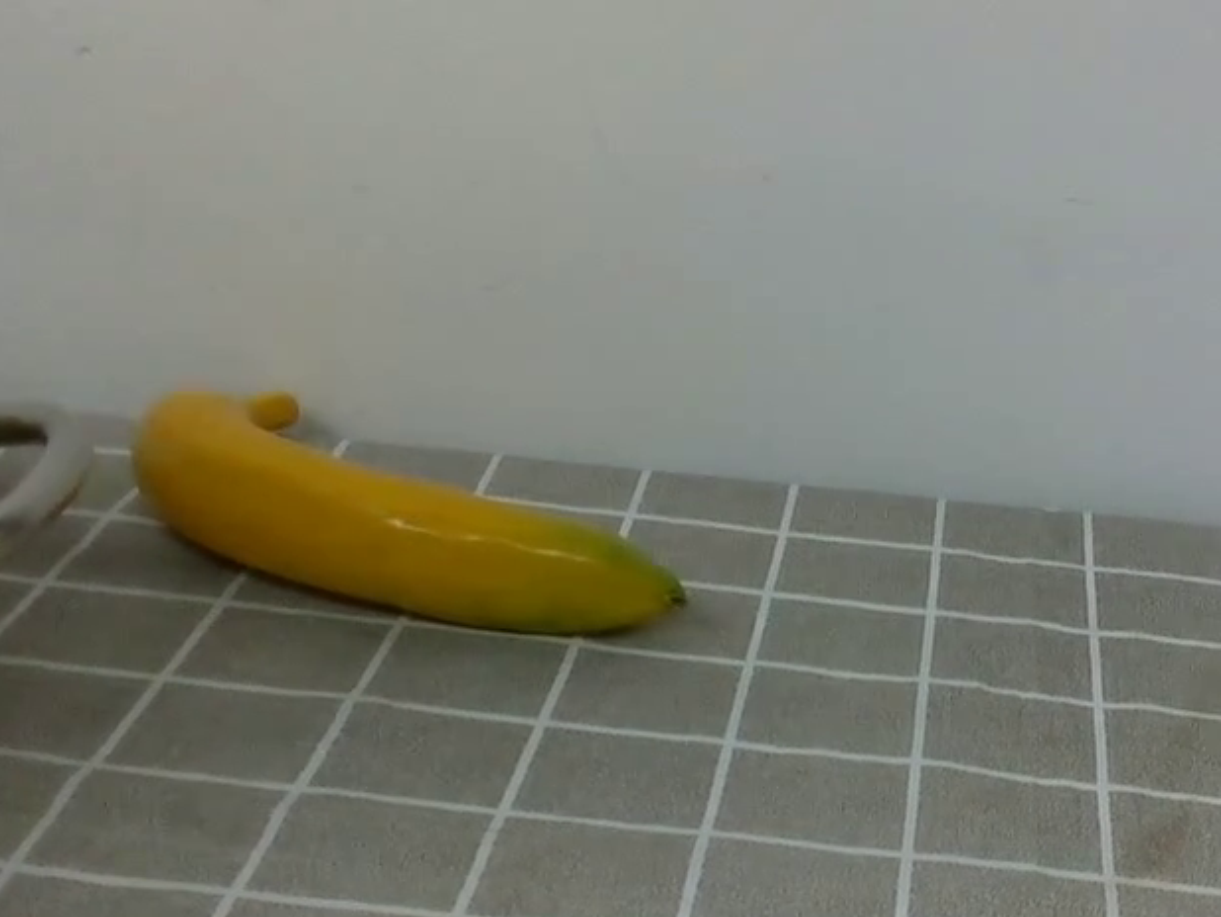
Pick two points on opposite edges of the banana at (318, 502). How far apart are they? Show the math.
True span: about 15.4 cm
Opposite edges: (143, 427), (613, 629)
Span in the image = sqrt((613 - 143)^2 + (629 - 427)^2) = 512 px
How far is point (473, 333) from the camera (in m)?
0.583
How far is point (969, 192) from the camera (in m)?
0.544
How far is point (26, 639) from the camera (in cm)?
47.8
